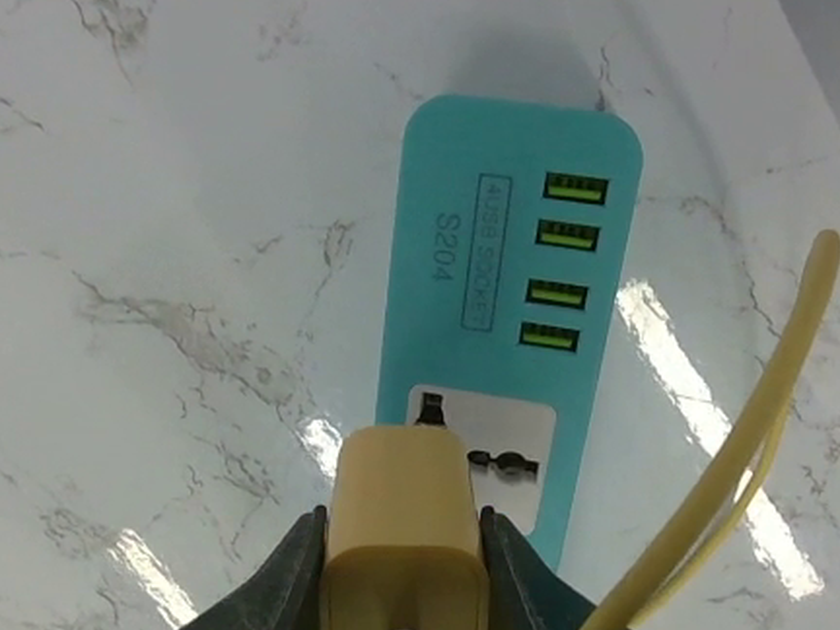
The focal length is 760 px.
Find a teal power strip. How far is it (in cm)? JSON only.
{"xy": [518, 193], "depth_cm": 15.7}
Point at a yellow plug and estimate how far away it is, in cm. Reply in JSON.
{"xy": [405, 566], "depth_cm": 11.9}
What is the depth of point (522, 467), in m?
0.18
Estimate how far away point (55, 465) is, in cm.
23.5
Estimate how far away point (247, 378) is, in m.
0.21
